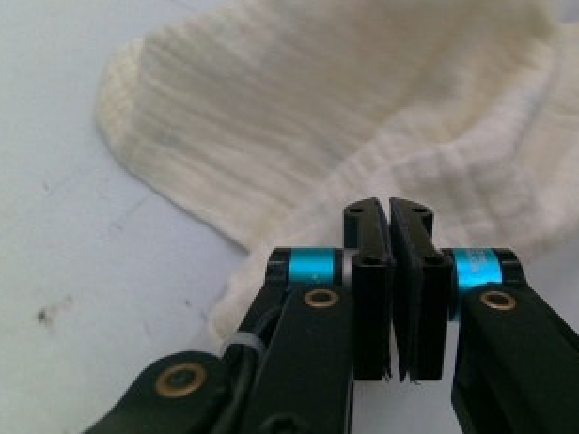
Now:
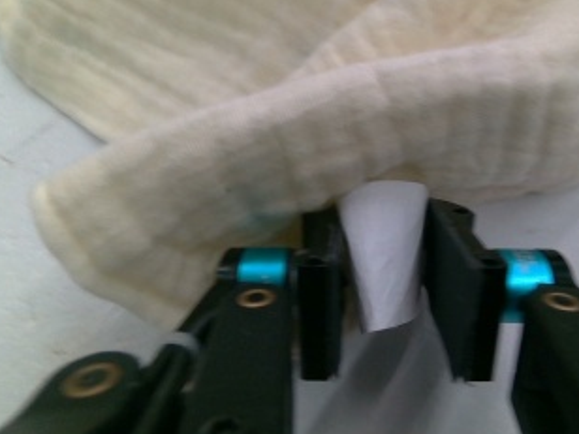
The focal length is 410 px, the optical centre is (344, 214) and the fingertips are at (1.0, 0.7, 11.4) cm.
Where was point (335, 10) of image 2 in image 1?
[349, 123]
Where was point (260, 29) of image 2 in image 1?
[297, 134]
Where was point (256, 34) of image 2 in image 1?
[294, 138]
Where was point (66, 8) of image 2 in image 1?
[164, 123]
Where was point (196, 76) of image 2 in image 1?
[251, 165]
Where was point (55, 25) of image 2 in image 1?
[155, 134]
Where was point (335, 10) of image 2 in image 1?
[349, 123]
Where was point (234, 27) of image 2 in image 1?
[279, 133]
